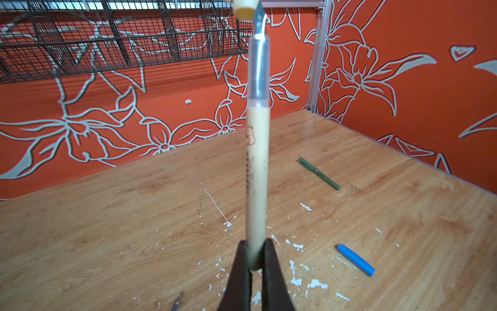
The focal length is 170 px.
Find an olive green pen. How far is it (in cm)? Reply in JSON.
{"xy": [309, 166], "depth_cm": 49.1}
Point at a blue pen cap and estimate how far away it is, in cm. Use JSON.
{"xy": [344, 249], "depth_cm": 30.5}
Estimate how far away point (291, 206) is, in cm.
39.6
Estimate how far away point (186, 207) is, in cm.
41.0
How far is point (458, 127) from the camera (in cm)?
47.1
